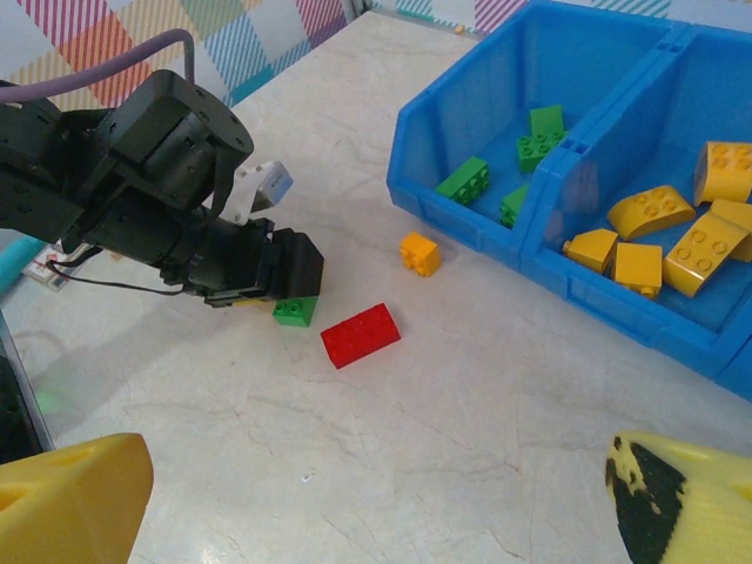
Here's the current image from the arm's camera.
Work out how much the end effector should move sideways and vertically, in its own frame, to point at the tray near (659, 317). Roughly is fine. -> Right: 192 millimeters, down: 84 millimeters
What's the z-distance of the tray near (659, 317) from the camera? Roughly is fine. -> 307 millimeters
